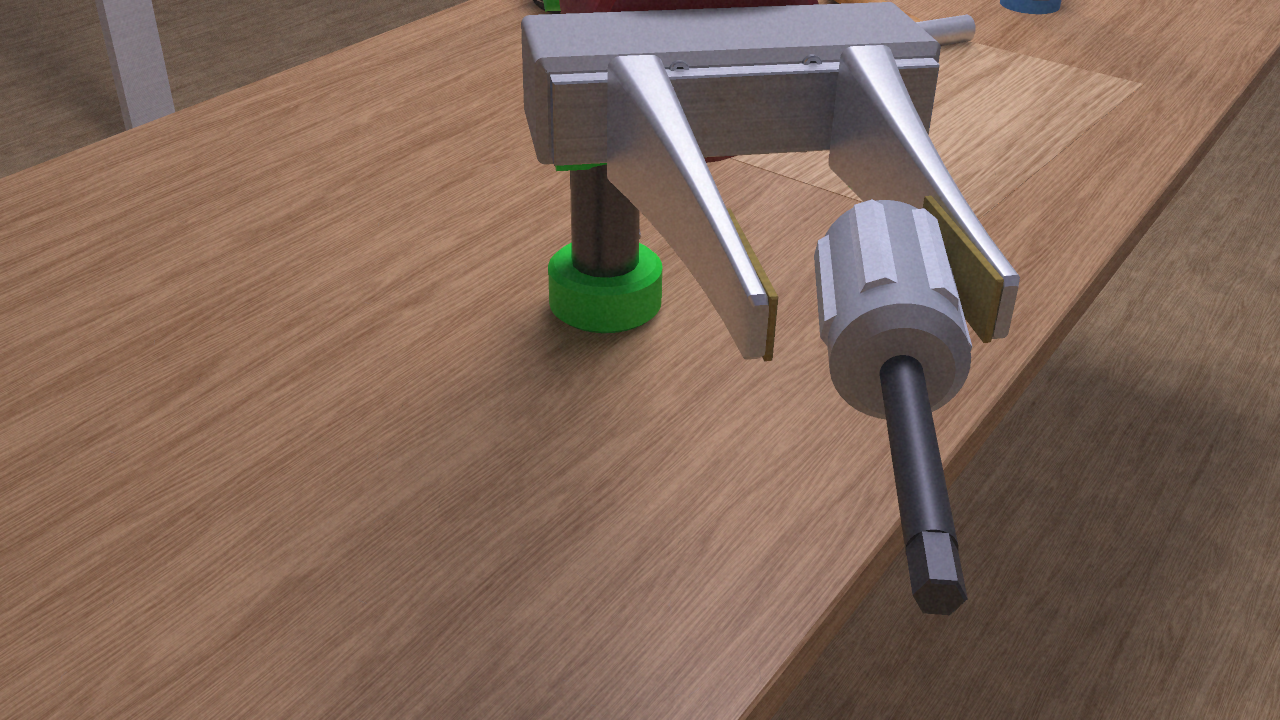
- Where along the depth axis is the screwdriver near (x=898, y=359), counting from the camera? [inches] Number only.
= 8.2
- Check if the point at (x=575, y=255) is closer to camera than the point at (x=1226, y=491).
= yep
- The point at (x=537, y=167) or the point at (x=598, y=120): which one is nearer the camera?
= point at (x=598, y=120)
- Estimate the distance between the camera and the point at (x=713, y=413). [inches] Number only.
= 28.7
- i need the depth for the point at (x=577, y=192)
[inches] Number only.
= 30.1
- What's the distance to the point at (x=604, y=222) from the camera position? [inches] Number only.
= 30.3
